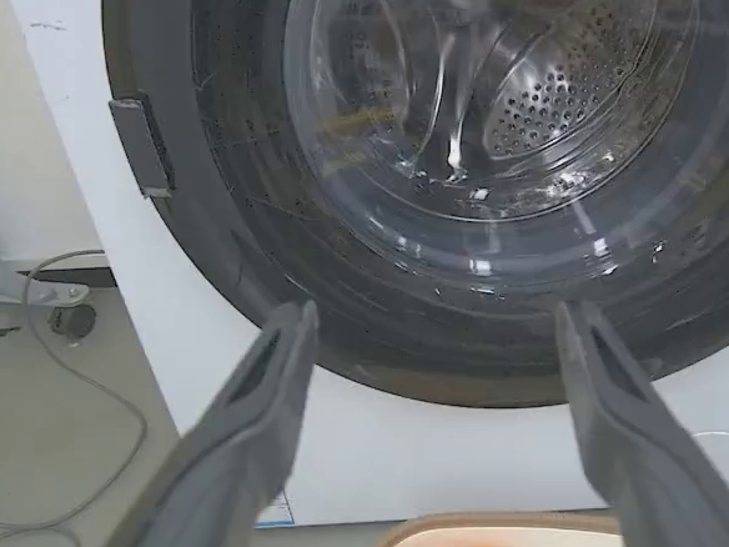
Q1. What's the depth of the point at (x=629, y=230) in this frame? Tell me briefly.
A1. 0.446 m, roughly.

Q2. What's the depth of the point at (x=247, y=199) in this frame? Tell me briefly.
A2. 0.416 m, roughly.

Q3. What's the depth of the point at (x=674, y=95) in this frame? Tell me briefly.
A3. 0.416 m, roughly.

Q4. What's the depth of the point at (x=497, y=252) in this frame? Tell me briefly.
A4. 0.482 m, roughly.

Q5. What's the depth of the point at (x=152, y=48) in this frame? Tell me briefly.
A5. 0.360 m, roughly.

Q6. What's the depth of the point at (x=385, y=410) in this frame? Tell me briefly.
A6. 0.544 m, roughly.

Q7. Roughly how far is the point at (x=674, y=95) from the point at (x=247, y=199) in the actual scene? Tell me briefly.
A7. Around 0.310 m, point to point.

